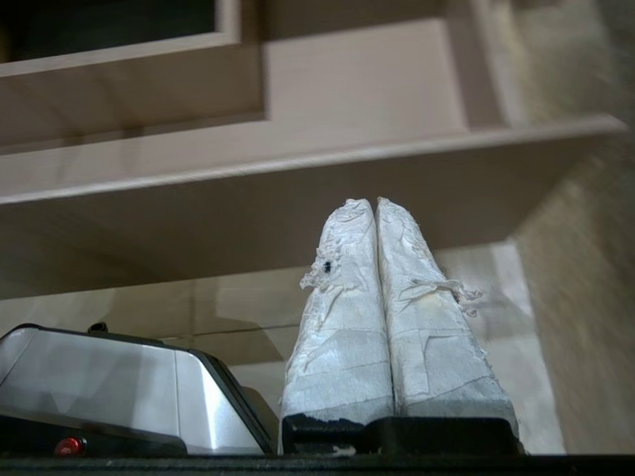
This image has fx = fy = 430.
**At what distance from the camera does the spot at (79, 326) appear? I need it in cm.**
77.5

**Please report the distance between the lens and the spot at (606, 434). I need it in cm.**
52.3

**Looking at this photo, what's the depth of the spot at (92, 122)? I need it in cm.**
54.7

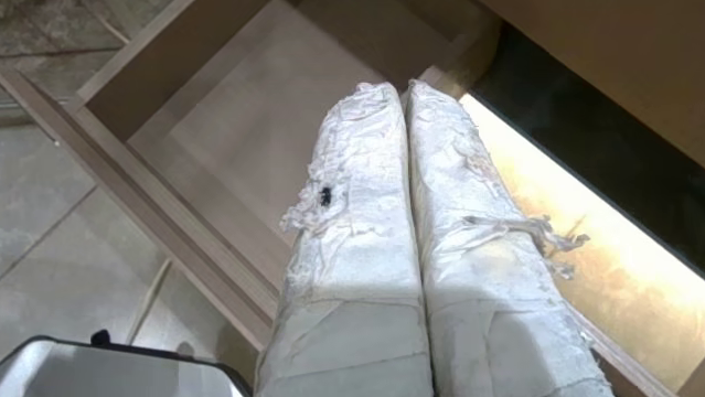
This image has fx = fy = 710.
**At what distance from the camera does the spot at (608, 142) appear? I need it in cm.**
87.2

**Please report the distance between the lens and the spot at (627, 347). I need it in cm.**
78.3

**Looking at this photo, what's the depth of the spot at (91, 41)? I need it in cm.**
118.2

